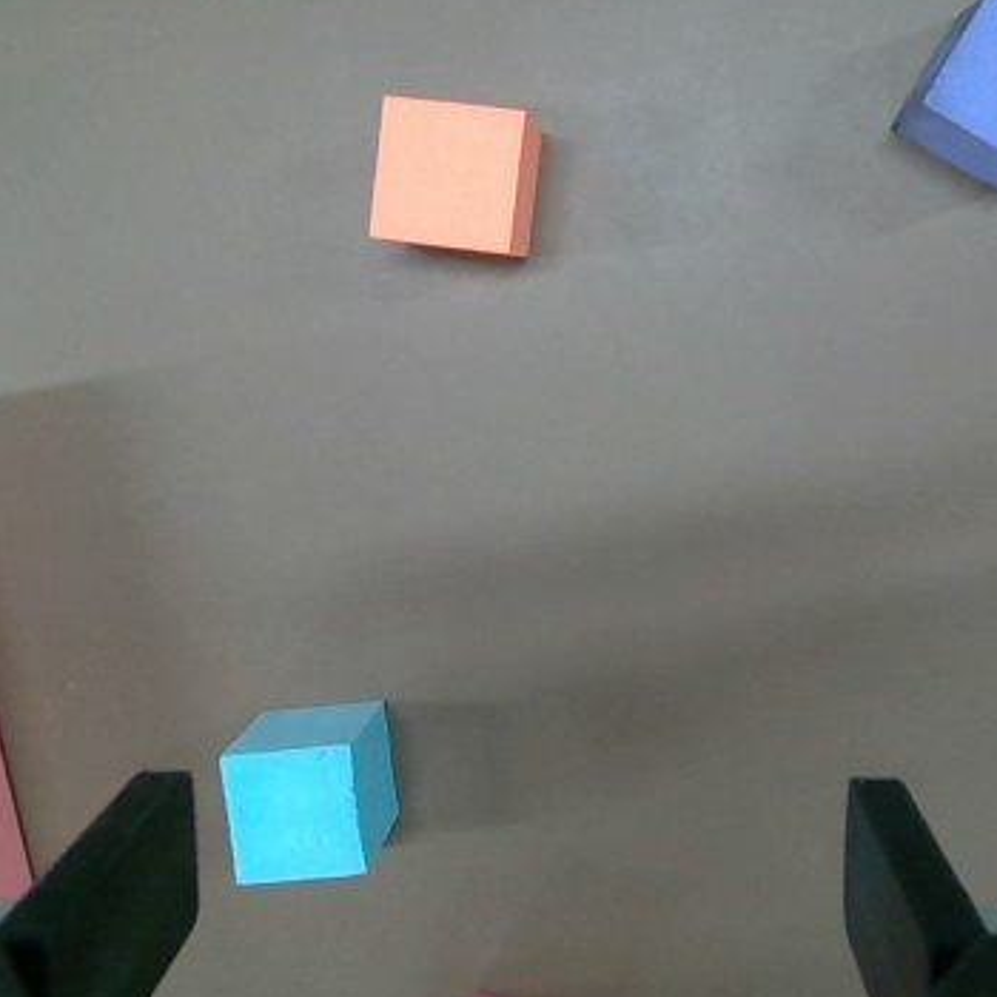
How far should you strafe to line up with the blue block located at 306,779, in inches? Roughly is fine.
5 inches left
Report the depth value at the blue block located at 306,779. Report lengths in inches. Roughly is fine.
19 inches
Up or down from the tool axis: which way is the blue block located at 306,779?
down
